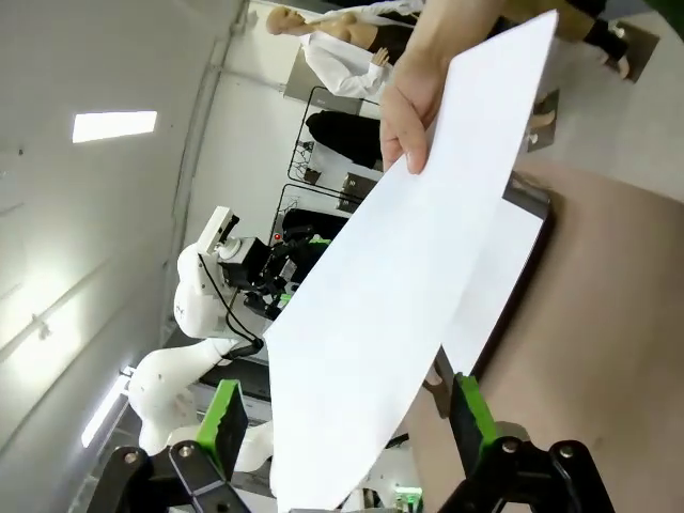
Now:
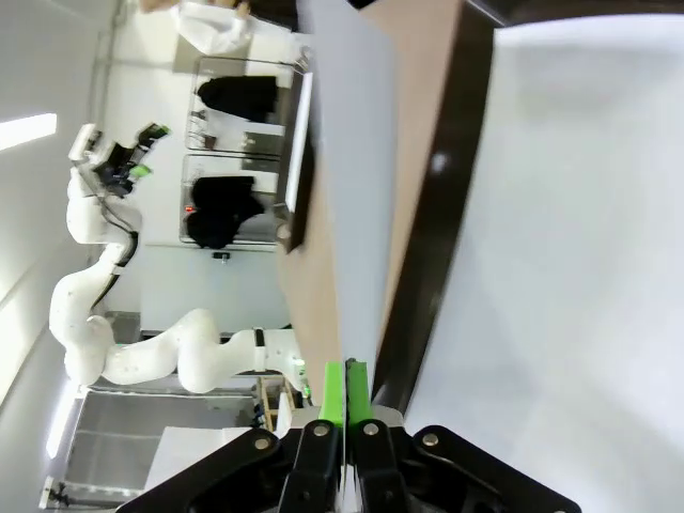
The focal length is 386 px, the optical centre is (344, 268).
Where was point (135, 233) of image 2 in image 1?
[257, 340]
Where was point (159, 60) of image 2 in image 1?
[273, 79]
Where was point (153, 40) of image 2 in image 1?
[270, 57]
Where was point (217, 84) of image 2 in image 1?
[328, 119]
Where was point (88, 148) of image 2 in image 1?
[218, 239]
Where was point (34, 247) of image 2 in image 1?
[111, 244]
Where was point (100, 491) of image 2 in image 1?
hidden
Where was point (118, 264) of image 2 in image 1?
[225, 356]
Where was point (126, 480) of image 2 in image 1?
hidden
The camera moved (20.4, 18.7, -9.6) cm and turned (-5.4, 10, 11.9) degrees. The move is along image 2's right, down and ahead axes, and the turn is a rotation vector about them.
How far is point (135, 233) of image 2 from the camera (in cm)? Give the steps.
In image 1: (257, 340)
Lens distortion: too large to triangulate
Estimated depth: about 76.5 cm
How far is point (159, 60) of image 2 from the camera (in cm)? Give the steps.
In image 1: (273, 79)
Lens distortion: too large to triangulate
Estimated depth: about 361.6 cm
